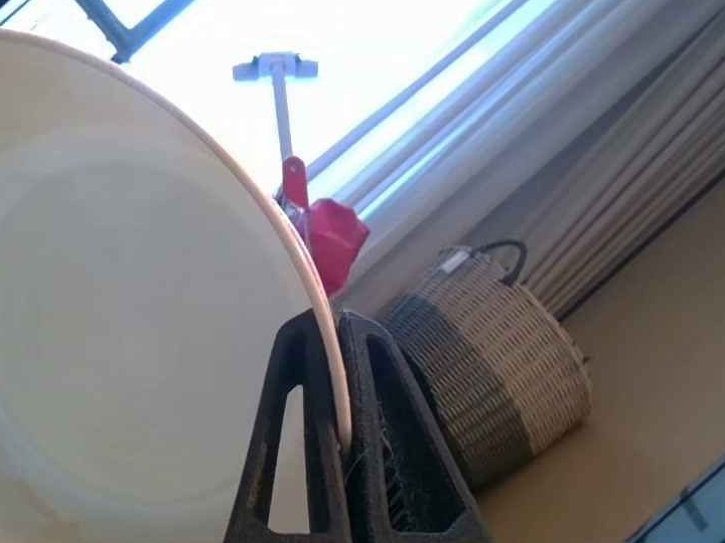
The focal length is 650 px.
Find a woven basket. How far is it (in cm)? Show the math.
Position in the image: (495, 358)
Edges: (439, 258), (541, 450)
Size in pixels = sqrt((541 - 439)^2 + (450 - 258)^2) = 217 px
True size: about 43.8 cm
Distance = focal length * true size / size in pixels = 650 * 43.8 / 217 = 131.2 cm
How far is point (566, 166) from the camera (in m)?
1.637
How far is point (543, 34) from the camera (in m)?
1.601
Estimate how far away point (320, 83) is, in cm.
168.7
